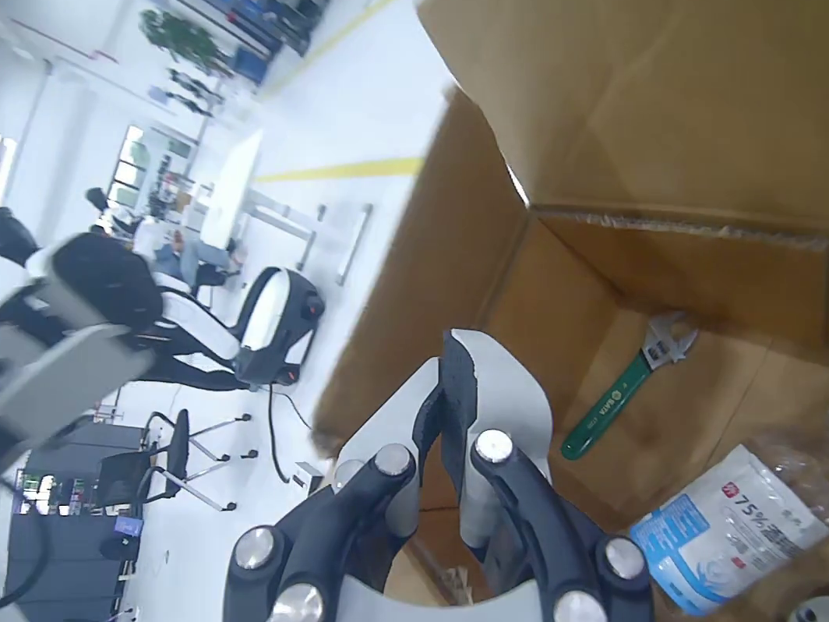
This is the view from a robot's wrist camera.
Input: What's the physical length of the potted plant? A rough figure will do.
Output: about 3 feet
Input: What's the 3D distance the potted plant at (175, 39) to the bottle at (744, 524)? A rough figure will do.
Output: about 21 feet
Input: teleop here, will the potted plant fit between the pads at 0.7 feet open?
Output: no
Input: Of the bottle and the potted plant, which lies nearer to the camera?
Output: the bottle
